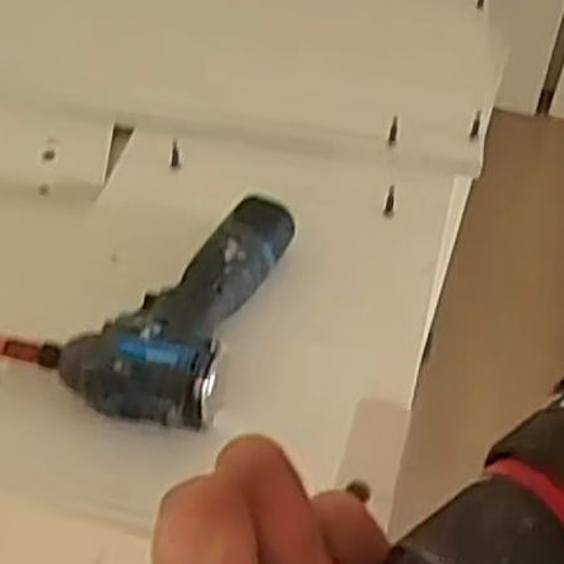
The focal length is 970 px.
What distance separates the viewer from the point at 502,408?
7.256 ft

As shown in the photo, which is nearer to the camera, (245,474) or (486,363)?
(245,474)

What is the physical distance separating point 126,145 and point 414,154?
0.253 meters

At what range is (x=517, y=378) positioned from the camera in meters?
2.232

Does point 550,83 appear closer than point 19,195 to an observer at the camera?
No

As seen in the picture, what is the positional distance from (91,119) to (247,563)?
73.8cm

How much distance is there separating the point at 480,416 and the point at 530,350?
19.0 cm

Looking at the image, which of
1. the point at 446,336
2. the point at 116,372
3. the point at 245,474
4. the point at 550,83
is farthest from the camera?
the point at 446,336

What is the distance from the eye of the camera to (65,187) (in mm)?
840

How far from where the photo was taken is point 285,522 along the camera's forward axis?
0.196 m

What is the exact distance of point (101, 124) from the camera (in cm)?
86.7

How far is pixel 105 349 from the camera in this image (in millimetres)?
663

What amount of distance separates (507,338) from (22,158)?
1.558 m

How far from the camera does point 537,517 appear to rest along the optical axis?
188 mm

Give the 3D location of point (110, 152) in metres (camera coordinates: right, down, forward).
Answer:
(-0.150, -0.114, 0.856)

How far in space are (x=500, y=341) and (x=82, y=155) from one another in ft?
5.002

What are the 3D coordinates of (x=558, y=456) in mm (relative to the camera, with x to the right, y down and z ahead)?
(55, 35, 194)

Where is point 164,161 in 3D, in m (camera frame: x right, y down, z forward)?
(-0.102, -0.106, 0.849)

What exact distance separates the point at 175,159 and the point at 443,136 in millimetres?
233

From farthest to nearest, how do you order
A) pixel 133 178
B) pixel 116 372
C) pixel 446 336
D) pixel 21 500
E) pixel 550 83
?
1. pixel 446 336
2. pixel 550 83
3. pixel 133 178
4. pixel 116 372
5. pixel 21 500

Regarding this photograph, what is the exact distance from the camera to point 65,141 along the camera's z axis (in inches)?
33.79

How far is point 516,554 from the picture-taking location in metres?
0.184

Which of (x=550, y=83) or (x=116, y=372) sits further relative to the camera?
(x=550, y=83)
